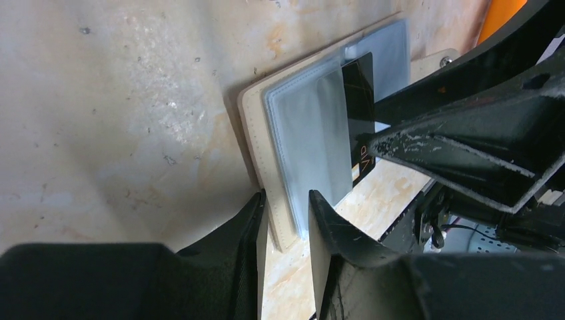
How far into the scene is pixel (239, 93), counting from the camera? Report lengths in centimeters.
About 12.7 centimeters.
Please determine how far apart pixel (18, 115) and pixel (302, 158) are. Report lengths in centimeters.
About 11.6 centimeters.
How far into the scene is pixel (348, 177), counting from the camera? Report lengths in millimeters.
About 198 millimeters.
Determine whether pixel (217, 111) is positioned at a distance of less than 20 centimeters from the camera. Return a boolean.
True
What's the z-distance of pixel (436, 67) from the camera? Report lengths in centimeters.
About 27.4 centimeters.
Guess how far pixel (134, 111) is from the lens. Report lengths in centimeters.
About 9.9 centimeters.
